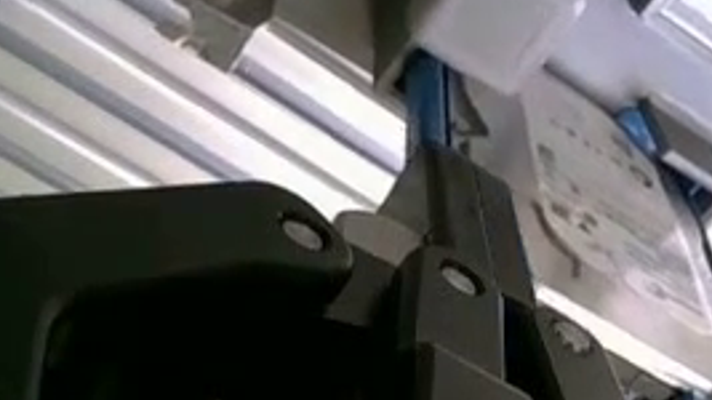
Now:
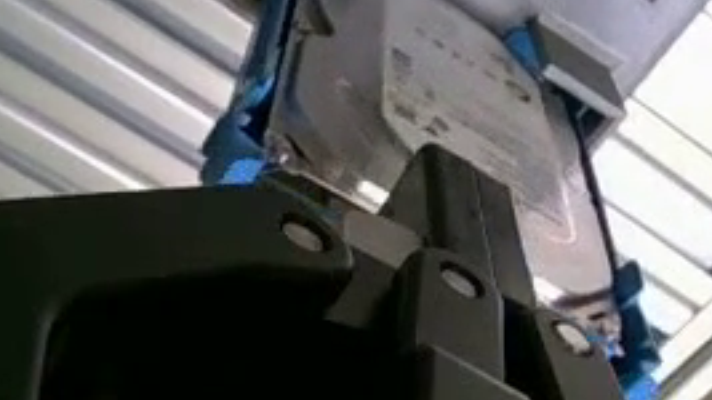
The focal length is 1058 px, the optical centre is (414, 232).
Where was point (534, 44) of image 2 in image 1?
[648, 125]
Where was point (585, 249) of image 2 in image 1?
out of view
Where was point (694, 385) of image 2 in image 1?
out of view
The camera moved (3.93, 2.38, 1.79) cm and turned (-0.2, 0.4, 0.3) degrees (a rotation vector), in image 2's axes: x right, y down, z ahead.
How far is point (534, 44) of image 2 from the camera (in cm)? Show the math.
Same point in image 1: (648, 125)
Lens distortion: small
With the camera's turn undone = (648, 125) rotated by (0.2, -0.4, -0.3) degrees = (640, 120)
Parallax in x = 640 - 534 = 106 px
Pixels from centre = 640 - 414 = 226 px
Depth = (focal length * move right - pixels from centre * move ahead) / parallax = (1058 * 3.93 - 226 * 1.79) / 106 = (4157.94 - 404.54) / 106 = 3753.4 / 106 = 35.4 cm
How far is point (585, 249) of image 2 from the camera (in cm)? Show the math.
Same point in image 1: out of view, so can't triangulate
Estimated depth: about 27.0 cm
